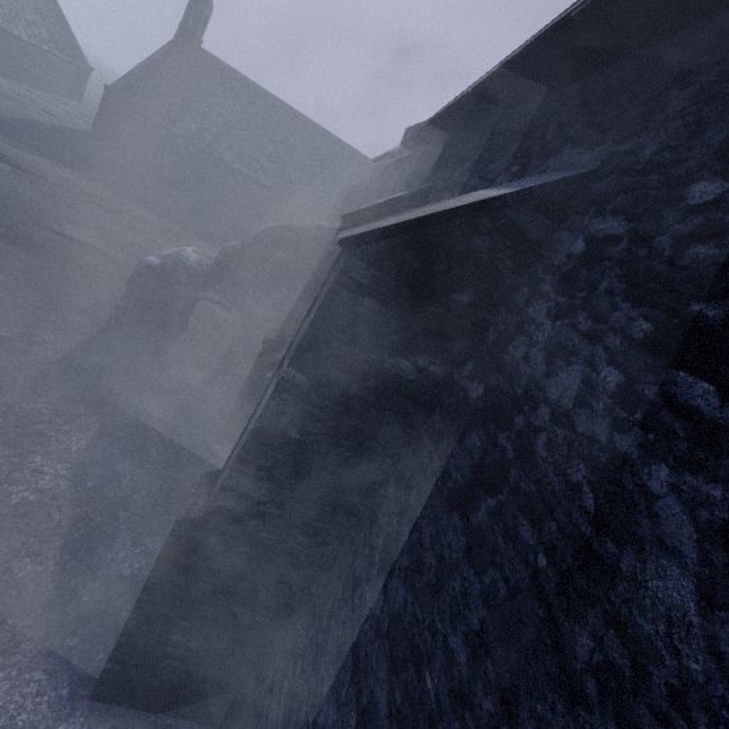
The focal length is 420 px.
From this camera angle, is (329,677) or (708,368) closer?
(708,368)

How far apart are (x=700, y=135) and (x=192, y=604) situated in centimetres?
473

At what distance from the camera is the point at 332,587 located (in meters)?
3.28

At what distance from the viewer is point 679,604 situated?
117 cm

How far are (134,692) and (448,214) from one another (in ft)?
16.5

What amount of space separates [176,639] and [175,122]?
3419cm

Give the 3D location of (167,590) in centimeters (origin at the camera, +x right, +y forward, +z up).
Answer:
(-165, 364, -189)

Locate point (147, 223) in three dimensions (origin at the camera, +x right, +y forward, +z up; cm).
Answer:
(-904, 1776, 591)

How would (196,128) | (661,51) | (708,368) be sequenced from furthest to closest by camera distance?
1. (196,128)
2. (661,51)
3. (708,368)

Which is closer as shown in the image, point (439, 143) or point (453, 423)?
point (453, 423)

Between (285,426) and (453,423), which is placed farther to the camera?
(285,426)

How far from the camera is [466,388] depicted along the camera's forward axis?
9.11 ft

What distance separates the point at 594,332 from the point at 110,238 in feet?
52.7

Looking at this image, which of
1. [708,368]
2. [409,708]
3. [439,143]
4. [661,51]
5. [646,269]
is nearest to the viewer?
[708,368]

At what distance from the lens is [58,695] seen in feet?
13.1

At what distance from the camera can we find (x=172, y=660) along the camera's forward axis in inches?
156

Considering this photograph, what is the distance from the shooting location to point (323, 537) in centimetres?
355

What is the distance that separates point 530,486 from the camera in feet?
6.17

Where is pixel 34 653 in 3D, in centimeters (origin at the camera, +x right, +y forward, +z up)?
(-311, 417, -272)

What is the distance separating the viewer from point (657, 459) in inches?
55.2

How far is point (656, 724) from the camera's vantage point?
1106 mm

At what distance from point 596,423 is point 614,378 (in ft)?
0.66

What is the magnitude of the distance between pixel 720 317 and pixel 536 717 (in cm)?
149
